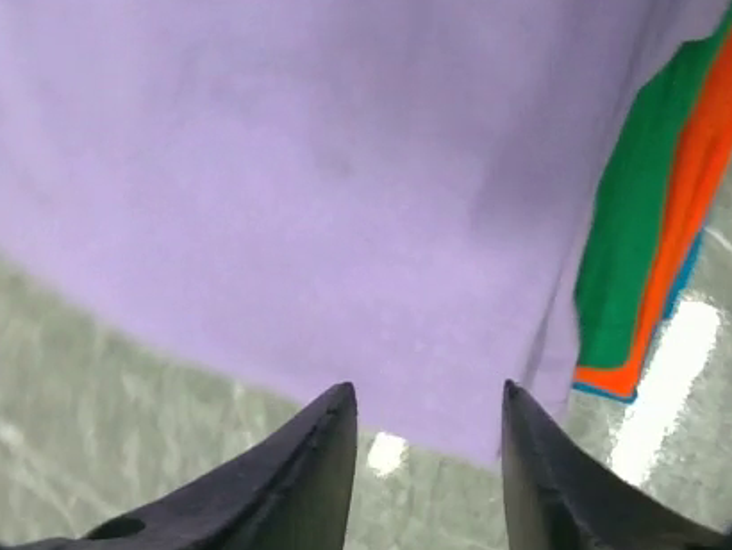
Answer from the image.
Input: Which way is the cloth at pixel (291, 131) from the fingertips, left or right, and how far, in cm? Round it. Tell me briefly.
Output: Probably 5 cm left.
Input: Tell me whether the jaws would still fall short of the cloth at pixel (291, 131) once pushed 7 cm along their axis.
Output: yes
